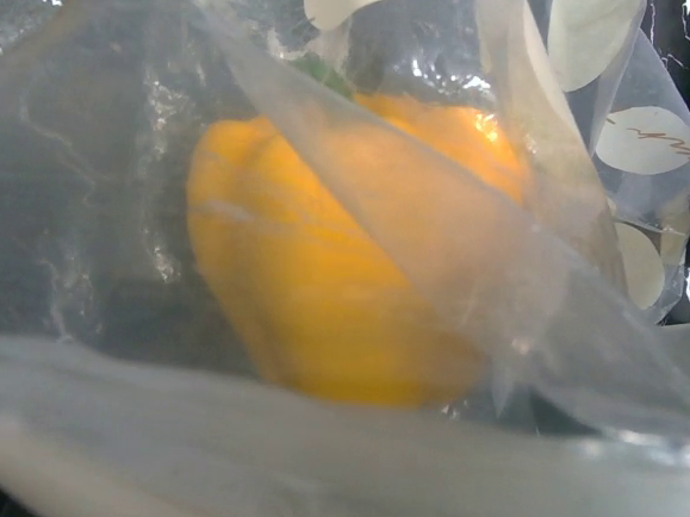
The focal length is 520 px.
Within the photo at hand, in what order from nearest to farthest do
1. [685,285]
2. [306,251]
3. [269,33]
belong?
[306,251], [269,33], [685,285]

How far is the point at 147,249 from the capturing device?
13.6 cm

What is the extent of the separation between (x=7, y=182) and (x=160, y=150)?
0.034 m

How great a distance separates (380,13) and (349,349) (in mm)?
100

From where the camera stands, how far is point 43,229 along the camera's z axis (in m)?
0.128

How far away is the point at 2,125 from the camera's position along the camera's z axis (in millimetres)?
122

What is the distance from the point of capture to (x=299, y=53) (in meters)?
0.150

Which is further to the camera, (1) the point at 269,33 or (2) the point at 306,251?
(1) the point at 269,33

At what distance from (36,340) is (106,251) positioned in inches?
1.04

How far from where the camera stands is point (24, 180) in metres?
0.126

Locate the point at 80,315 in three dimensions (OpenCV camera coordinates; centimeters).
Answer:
(-6.6, 1.4, 13.3)

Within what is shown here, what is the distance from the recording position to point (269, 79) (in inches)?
5.48

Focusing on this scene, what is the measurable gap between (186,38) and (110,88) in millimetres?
23

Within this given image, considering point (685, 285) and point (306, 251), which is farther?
point (685, 285)

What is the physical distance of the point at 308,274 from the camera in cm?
12.1

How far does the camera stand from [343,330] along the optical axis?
0.392 ft

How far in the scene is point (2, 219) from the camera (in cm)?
12.5

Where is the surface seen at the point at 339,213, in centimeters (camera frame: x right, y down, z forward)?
(-0.1, -1.1, 12.4)

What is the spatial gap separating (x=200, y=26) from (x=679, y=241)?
149 mm

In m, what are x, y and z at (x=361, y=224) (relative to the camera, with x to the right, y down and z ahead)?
(0.004, -0.008, 0.123)

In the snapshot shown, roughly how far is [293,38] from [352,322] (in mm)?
86

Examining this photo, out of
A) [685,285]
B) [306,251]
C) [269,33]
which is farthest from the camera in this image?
[685,285]
